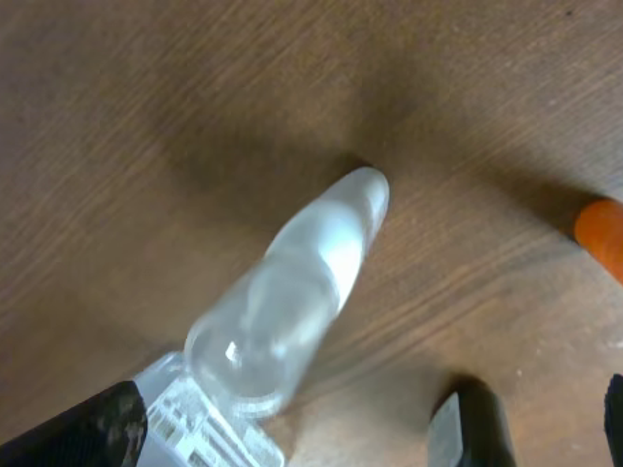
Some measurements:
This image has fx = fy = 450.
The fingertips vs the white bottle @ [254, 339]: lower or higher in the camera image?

lower

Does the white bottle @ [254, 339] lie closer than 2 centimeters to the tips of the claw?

no

